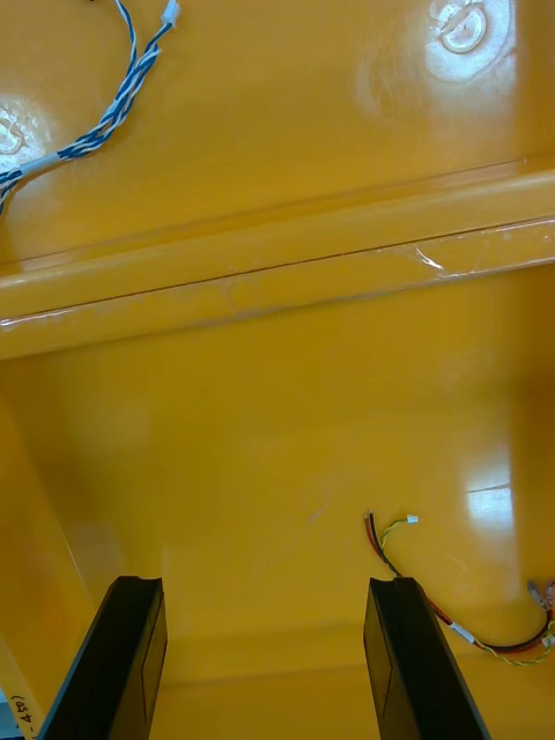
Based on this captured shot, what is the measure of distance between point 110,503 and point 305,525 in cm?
11.9

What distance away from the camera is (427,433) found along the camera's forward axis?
25.5cm

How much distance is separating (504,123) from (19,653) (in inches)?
13.87

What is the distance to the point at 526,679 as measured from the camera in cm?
30.1

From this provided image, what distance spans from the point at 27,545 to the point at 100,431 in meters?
0.076

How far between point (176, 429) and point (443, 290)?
16.0cm

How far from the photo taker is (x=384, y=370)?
0.796ft

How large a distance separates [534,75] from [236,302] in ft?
0.546

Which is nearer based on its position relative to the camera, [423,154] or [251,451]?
[423,154]

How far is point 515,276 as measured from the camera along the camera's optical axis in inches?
8.84

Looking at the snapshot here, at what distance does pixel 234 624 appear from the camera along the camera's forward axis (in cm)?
30.7

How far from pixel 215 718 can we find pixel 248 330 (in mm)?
268

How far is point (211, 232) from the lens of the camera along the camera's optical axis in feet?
0.572

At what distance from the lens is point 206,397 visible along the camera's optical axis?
0.250 m

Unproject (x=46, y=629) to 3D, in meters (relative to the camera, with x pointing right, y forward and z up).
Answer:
(-0.127, 0.260, -0.150)

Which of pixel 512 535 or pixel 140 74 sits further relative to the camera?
pixel 512 535

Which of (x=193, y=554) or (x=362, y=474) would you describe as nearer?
(x=362, y=474)

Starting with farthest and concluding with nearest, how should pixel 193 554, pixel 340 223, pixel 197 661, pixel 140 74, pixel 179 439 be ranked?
1. pixel 197 661
2. pixel 193 554
3. pixel 179 439
4. pixel 140 74
5. pixel 340 223

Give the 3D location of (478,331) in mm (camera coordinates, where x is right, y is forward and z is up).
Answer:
(109, 234, 20)

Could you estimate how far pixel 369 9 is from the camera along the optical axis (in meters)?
0.189

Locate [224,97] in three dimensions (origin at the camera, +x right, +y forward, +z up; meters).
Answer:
(-0.019, 0.201, 0.121)

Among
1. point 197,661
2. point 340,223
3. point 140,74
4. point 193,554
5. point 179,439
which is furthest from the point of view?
point 197,661

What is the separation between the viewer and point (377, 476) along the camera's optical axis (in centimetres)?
26.5
